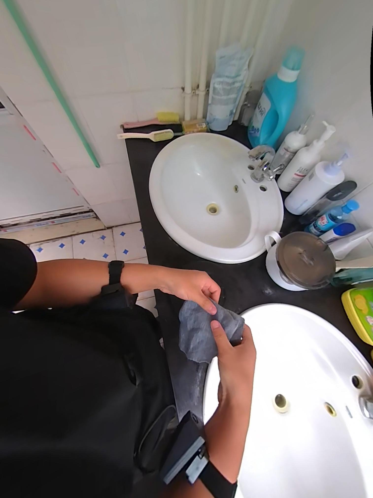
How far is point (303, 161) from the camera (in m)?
0.55
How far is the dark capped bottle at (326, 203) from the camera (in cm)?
56.4
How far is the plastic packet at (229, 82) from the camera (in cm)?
67.2
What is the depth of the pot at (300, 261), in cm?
52.0
